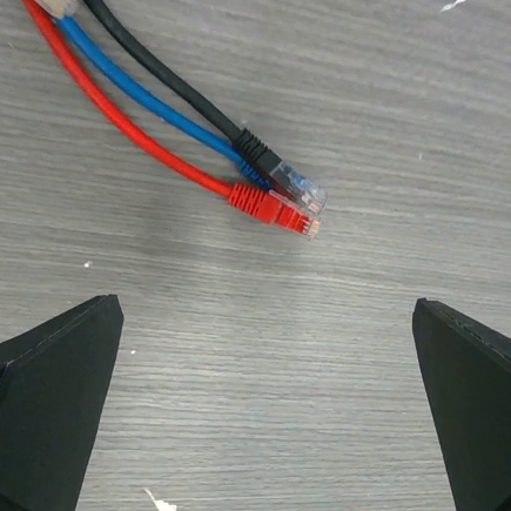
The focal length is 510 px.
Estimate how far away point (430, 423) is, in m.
0.284
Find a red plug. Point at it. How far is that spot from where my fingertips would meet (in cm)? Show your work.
Where the fingertips would meet: pixel (263, 309), depth ~ 14.9 cm
Red plug: pixel (255, 201), depth ~ 22.7 cm
Ahead = object depth - fingertip depth = 22.7 - 14.9 = 7.8 cm
Right of the fingertips ~ -0.5 cm
Down from the fingertips ~ -3.8 cm
Total distance = sqrt(ahead**2 + right**2 + down**2) = sqrt(7.8**2 + (-0.5)**2 + (-3.8)**2) = 8.7 cm
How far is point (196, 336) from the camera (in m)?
0.241
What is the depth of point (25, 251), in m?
0.216
